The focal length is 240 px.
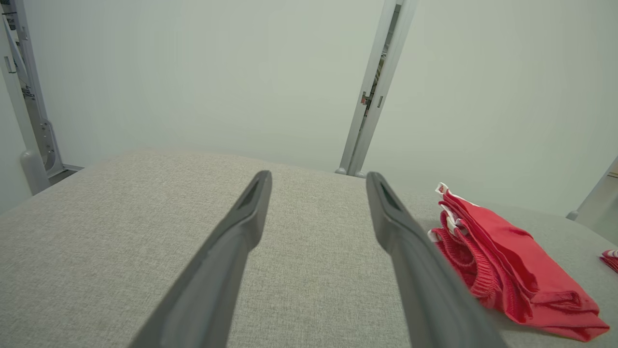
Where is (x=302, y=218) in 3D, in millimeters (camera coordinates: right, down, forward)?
(-8, 71, 318)

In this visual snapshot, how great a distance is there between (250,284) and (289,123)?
0.574 metres

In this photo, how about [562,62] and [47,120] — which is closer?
[562,62]

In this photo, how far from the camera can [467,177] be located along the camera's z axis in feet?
2.704

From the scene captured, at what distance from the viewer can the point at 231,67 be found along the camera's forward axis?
666 millimetres

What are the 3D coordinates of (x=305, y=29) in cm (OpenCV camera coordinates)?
(-0.9, -36.7, 62.6)

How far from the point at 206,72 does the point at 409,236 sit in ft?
2.438

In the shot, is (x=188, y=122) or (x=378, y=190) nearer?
(x=378, y=190)

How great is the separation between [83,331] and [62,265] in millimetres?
79

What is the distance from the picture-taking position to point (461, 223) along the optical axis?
0.908ft

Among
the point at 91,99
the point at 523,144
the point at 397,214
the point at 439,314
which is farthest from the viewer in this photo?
the point at 523,144

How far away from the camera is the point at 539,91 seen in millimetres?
693

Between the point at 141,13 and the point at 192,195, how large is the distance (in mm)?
602

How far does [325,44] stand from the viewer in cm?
64.3

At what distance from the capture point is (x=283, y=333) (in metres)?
0.191

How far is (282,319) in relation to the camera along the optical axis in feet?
0.657

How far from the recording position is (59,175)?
771 millimetres

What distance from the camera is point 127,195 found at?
304 mm

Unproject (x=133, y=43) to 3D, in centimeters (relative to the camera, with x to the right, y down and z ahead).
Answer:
(-49.3, -34.2, 63.6)

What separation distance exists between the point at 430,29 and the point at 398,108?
22.1cm

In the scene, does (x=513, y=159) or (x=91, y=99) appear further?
(x=513, y=159)

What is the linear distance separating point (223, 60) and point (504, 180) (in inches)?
40.25

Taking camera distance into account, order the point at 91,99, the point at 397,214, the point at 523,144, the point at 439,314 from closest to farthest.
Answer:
the point at 439,314, the point at 397,214, the point at 91,99, the point at 523,144
